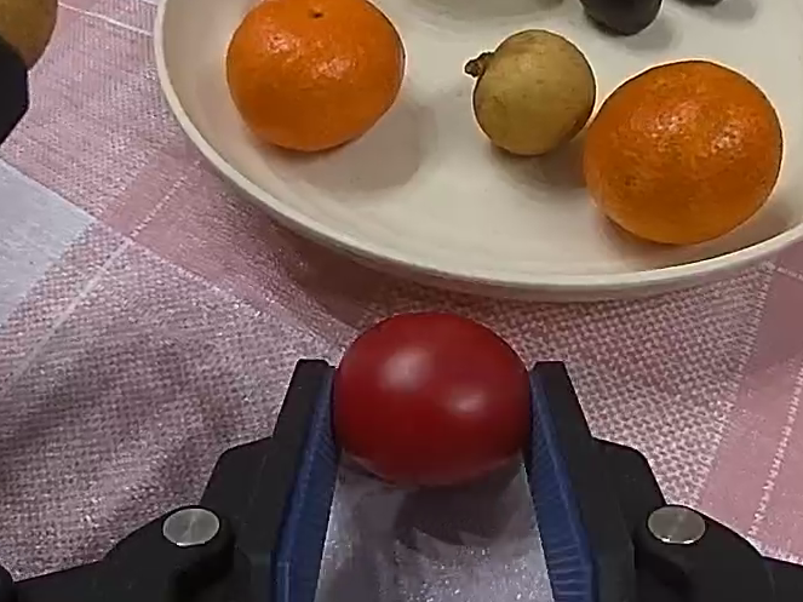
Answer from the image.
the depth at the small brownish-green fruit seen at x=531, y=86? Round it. Around 0.15m.
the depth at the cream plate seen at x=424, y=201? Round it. Around 0.16m.
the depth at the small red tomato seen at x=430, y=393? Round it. Around 0.11m.
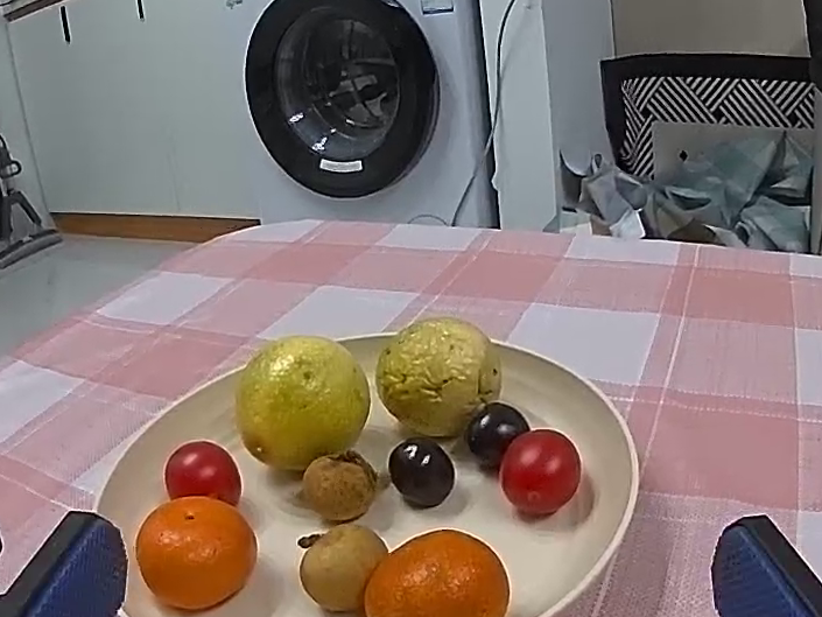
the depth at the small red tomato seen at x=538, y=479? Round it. Around 0.24m.
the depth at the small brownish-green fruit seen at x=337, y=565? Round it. Around 0.21m.
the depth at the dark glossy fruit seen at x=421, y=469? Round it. Around 0.25m.
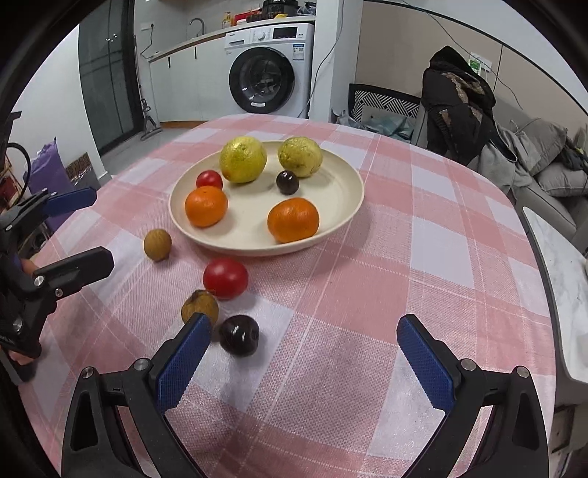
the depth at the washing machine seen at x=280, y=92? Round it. Around 1.05m.
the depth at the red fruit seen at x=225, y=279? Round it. Around 0.14m.
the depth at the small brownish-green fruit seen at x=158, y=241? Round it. Around 0.16m.
